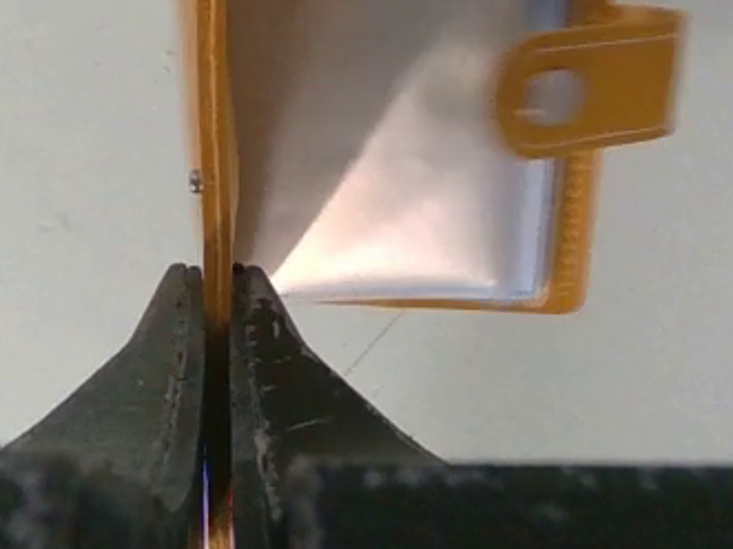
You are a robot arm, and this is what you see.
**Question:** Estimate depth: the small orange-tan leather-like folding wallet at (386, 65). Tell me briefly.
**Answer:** Depth: 15.9 centimeters.

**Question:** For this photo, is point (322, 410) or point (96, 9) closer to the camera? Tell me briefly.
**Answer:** Going with point (322, 410).

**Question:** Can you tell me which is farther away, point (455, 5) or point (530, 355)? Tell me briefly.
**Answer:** Point (530, 355) is deeper.

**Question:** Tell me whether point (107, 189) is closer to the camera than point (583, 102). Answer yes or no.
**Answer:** No

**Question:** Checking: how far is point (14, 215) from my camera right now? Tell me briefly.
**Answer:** Its depth is about 28.2 centimeters.

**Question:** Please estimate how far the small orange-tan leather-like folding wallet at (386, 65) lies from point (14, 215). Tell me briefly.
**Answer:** The distance is about 16.8 centimeters.

